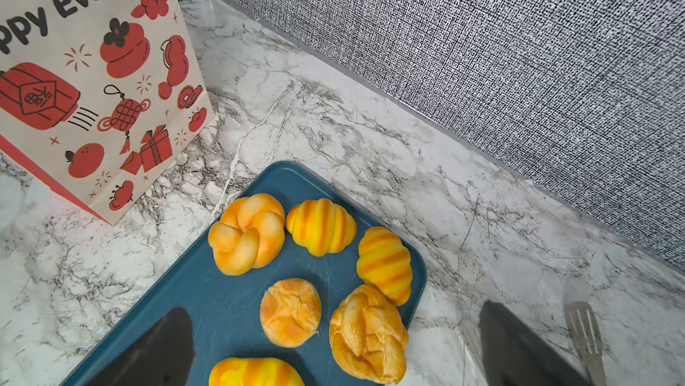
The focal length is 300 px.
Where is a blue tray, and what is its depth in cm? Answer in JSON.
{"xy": [221, 300], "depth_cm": 35.3}
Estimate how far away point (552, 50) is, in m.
0.416
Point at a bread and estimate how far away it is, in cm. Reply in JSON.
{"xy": [291, 309], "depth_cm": 32.2}
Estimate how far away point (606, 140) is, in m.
0.439
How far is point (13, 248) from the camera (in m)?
0.360
